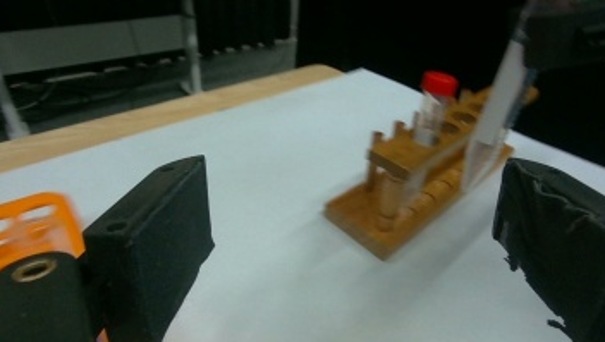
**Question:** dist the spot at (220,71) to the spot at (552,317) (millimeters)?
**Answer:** ~2116 millimeters

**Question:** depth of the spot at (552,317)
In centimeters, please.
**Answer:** ~25.4 centimeters

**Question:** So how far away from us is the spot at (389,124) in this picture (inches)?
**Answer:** ~18.5 inches

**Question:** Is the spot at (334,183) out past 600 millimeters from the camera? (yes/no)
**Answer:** no

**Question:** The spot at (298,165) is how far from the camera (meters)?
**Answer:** ~0.383 meters

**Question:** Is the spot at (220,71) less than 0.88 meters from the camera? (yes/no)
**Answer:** no

